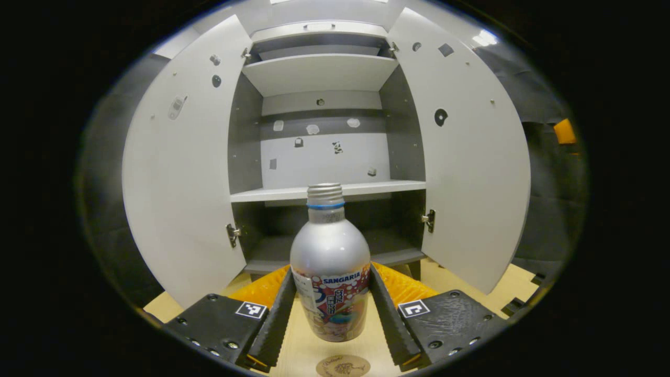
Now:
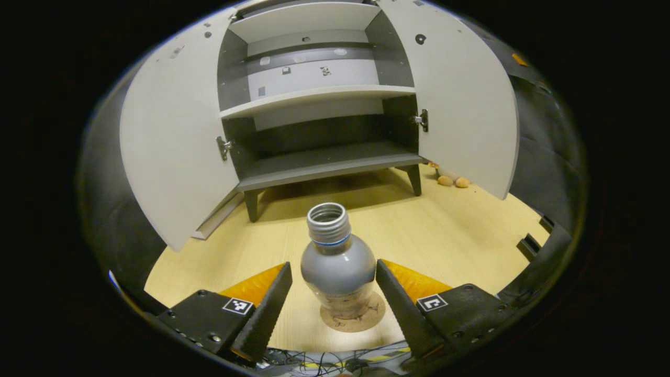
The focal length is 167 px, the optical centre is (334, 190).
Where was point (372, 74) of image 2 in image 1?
[384, 153]
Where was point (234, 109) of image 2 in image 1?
[244, 194]
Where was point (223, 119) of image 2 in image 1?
[233, 203]
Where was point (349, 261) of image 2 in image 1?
moved
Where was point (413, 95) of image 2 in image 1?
[423, 190]
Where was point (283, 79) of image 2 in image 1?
[295, 153]
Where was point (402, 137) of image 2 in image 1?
[408, 228]
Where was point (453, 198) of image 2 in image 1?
[450, 281]
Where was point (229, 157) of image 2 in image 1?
[238, 244]
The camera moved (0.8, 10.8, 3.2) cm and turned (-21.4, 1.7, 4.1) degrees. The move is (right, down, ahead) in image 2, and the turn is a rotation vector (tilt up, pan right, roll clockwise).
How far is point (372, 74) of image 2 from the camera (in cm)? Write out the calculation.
Same point in image 1: (384, 153)
Lens distortion: too large to triangulate
Depth ≈ 47.4 cm
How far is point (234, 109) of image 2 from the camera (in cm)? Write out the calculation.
Same point in image 1: (244, 194)
Lens distortion: too large to triangulate
Depth ≈ 26.1 cm
